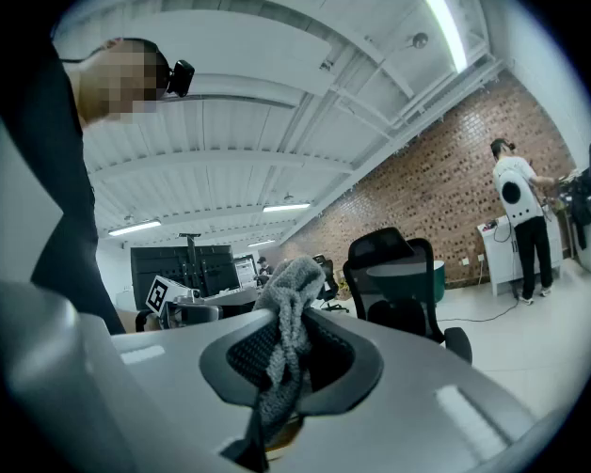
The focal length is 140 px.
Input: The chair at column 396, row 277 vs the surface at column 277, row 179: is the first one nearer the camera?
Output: Yes
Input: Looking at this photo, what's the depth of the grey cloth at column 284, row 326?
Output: Roughly 0.09 m
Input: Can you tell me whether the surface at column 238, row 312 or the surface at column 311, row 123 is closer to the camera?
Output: The surface at column 238, row 312
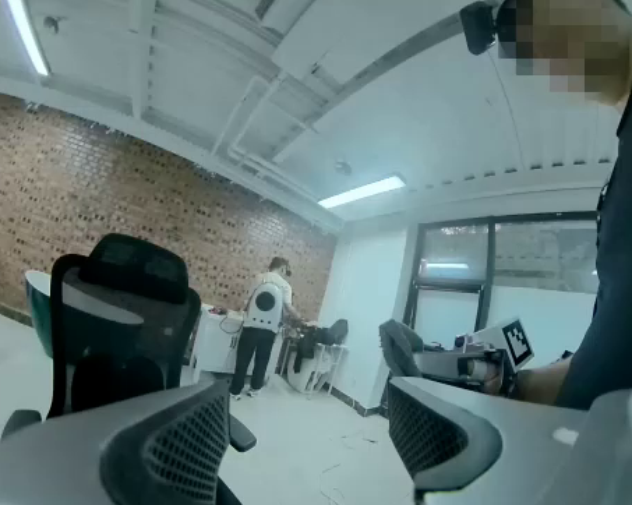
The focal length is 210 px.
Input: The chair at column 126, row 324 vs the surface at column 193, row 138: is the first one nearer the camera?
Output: Yes
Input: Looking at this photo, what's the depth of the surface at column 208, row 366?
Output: Roughly 1.94 m
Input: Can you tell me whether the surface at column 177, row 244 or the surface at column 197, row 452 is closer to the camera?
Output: The surface at column 197, row 452
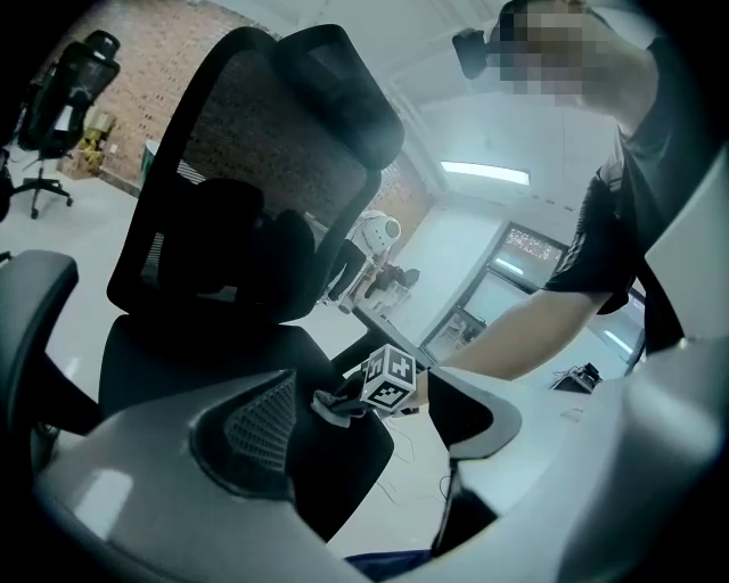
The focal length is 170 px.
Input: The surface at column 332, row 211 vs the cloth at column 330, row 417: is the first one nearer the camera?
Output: No
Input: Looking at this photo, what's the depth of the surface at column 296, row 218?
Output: Roughly 0.35 m
